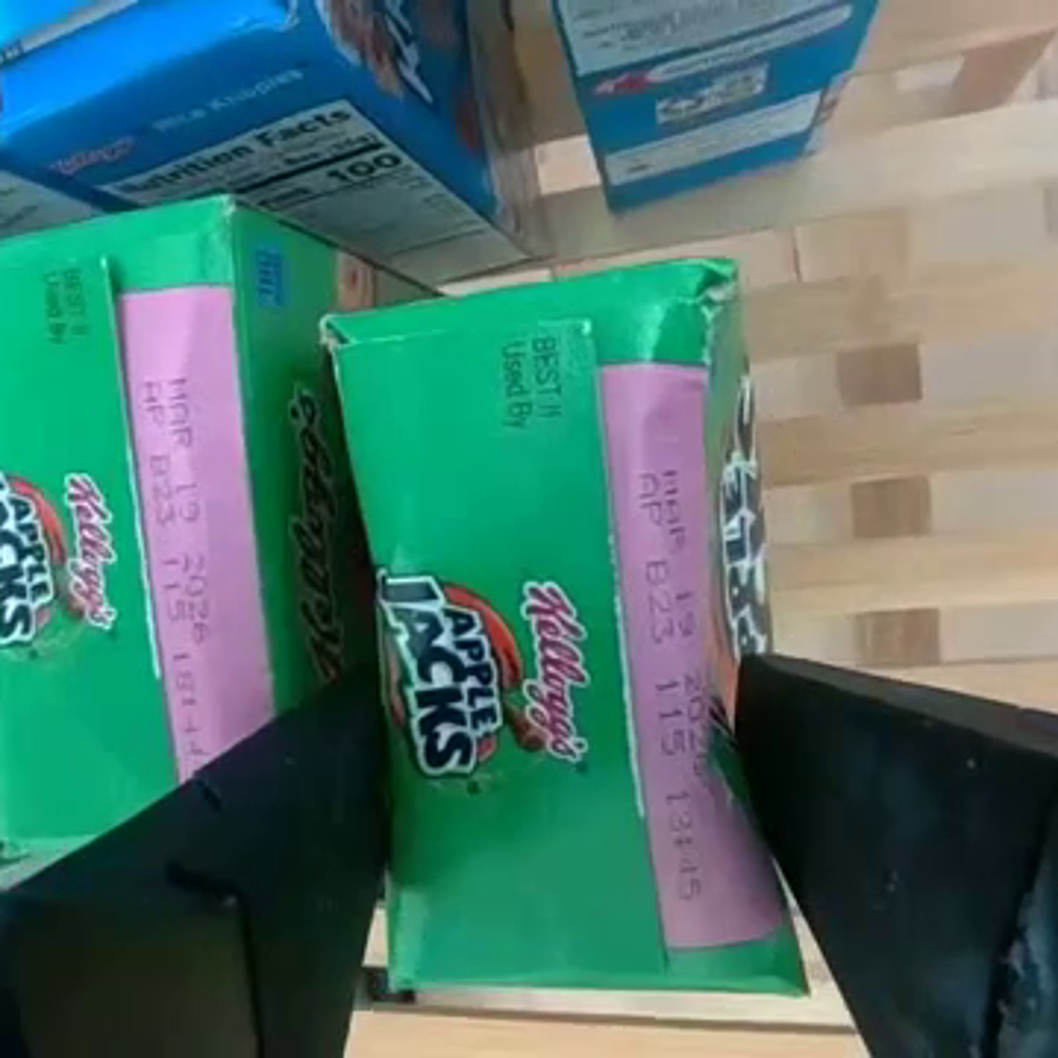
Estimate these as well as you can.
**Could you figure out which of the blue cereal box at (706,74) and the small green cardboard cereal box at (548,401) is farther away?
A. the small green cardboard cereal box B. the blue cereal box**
B

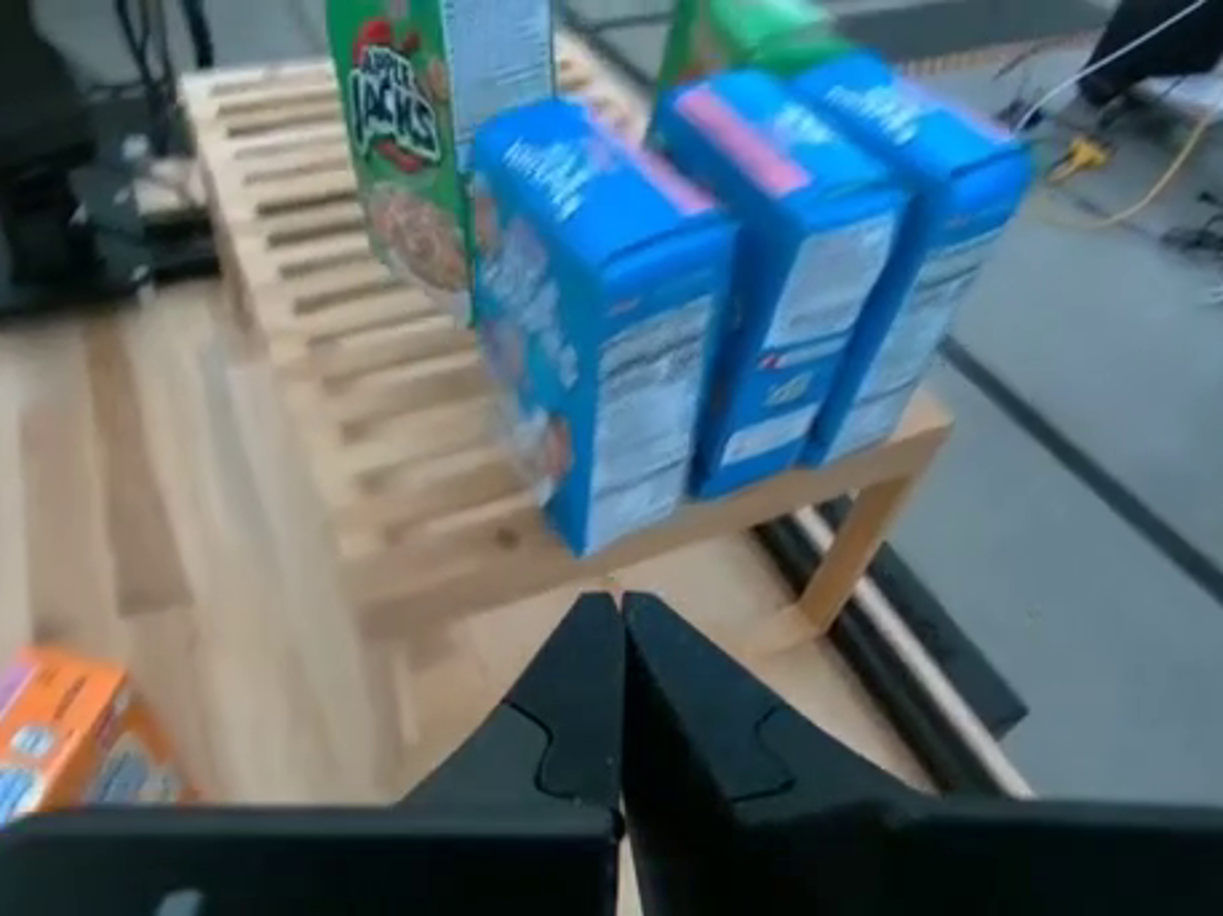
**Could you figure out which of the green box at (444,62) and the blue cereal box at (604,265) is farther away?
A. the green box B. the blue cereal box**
A

